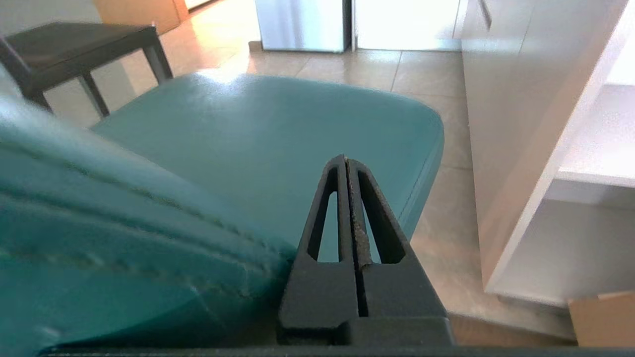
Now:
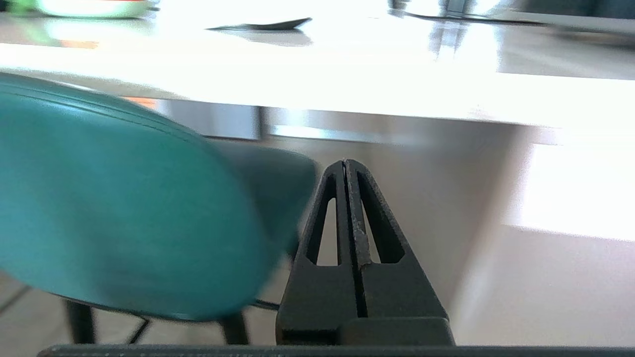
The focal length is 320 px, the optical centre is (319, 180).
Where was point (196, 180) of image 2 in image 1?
out of view
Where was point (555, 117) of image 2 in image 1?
out of view
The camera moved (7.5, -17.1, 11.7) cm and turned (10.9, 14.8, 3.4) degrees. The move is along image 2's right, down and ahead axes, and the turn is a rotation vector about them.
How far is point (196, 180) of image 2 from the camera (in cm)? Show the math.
Match in image 1: out of view, so can't triangulate
Depth ≈ 26.1 cm
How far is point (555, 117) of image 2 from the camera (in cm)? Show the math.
Match in image 1: out of view, so can't triangulate
Depth ≈ 24.0 cm
